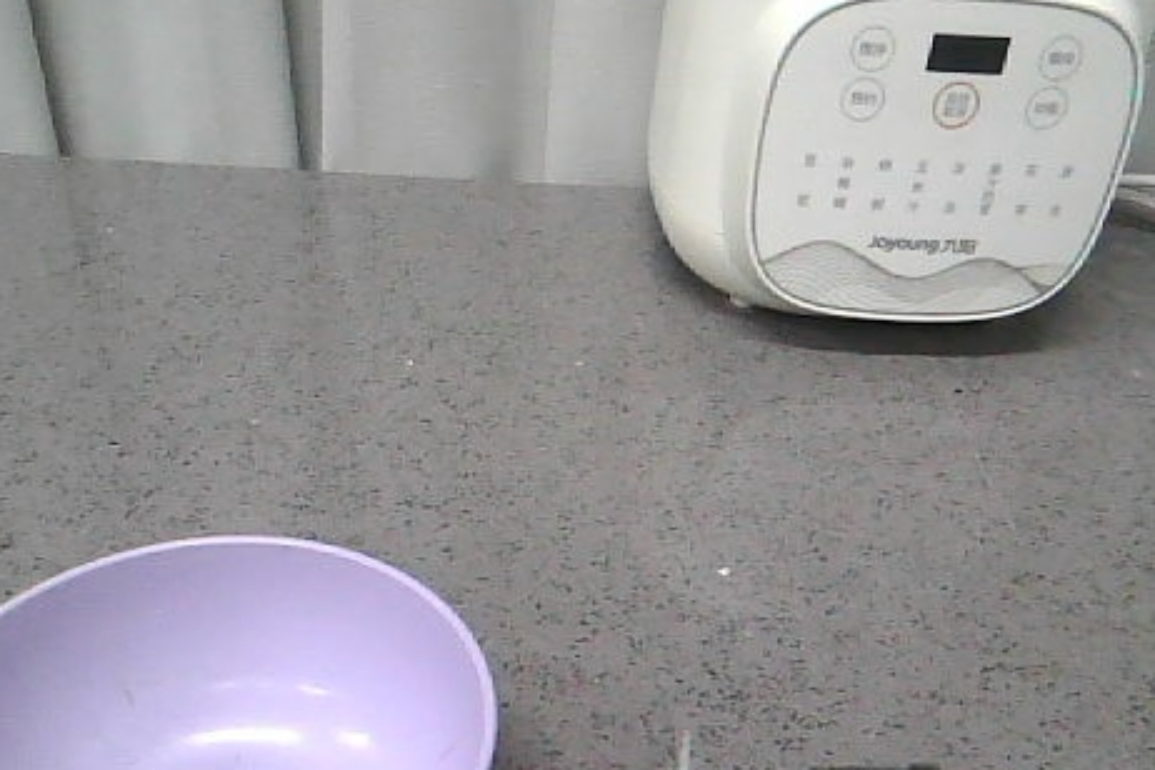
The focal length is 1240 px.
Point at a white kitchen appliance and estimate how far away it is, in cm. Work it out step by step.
Position in the image: (883, 143)
Edge pixels: (651, 146), (1126, 146)
Apparent span = 1126 - 651 = 475 px
True span: about 20.4 cm
Distance from the camera = focal length * true span / apparent span = 1240 * 20.4 / 475 = 53.3 cm
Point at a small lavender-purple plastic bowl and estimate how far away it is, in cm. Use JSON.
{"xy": [56, 746], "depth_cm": 31.7}
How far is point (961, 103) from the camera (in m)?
0.49
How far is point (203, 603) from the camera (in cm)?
33.6
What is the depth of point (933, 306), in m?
0.54
